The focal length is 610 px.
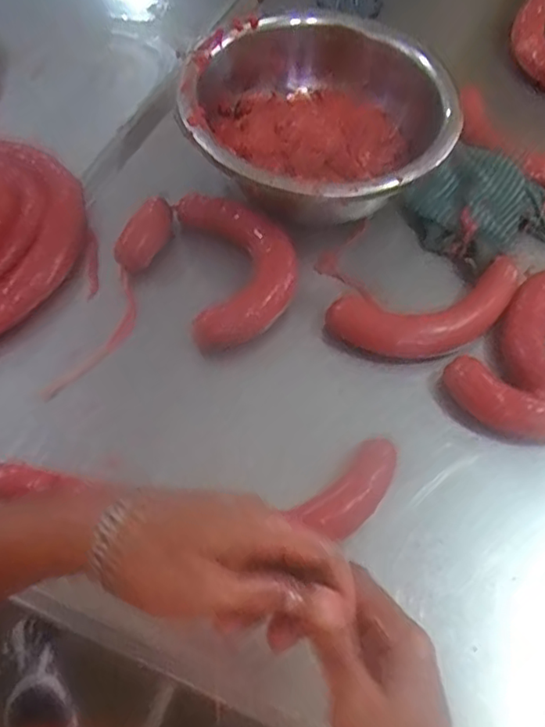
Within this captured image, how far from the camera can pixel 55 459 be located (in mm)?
531

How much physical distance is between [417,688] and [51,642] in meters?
1.023

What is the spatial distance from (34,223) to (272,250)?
24.4 centimetres

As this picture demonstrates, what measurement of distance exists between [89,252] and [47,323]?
9.5 centimetres

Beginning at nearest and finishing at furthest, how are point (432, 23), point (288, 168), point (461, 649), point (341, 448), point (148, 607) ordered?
point (148, 607), point (461, 649), point (341, 448), point (288, 168), point (432, 23)

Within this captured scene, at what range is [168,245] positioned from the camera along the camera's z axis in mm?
628

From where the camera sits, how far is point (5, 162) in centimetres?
65.9

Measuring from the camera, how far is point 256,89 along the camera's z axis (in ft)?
2.287

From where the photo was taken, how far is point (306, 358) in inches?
22.75

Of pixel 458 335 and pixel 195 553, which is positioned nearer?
pixel 195 553

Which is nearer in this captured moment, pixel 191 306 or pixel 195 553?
pixel 195 553

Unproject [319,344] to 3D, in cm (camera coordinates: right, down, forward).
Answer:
(4.5, -1.8, 58.2)

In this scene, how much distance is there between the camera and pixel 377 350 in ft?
1.894

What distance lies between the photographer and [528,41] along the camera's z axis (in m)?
0.776

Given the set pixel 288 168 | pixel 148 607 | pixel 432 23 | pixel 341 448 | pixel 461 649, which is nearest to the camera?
pixel 148 607

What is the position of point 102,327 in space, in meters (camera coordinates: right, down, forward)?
(-0.165, -0.035, 0.594)

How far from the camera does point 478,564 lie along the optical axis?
1.618 feet

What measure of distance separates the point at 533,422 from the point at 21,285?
490mm

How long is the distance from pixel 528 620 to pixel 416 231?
0.390 metres

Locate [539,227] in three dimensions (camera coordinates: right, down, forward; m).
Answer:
(0.299, -0.153, 0.673)

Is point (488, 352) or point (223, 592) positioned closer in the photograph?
point (223, 592)

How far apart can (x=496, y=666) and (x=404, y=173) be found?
1.406 ft

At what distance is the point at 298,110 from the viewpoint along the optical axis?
67.4cm
